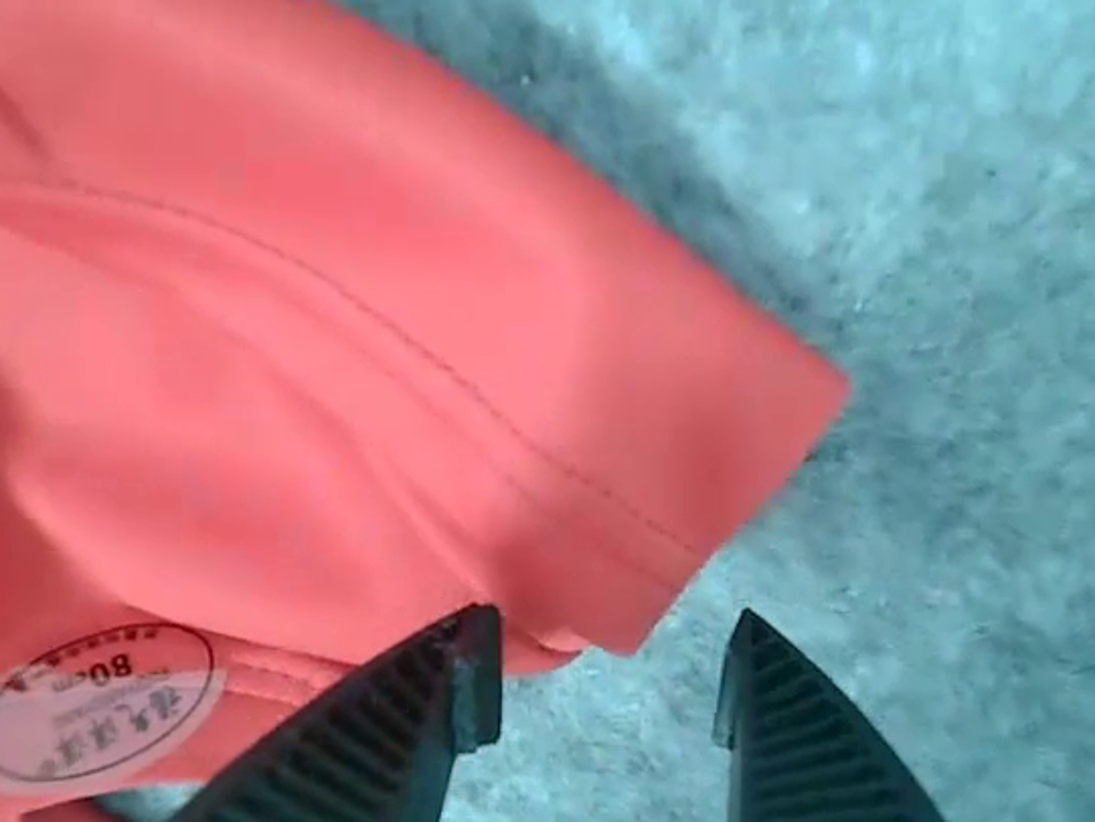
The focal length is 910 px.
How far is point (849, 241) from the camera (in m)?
0.115
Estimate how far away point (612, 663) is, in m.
0.154
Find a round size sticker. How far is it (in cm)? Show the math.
Location: (104, 703)
Opposite edges: (63, 644), (120, 778)
Size in pixels = √((120 − 63)² + (778 − 644)²) = 146 px
Real size ≈ 2.4 cm
Depth = focal length × real size / size in pixels = 910 × 2.4 / 146 = 15.0 cm
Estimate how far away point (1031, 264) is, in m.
0.114
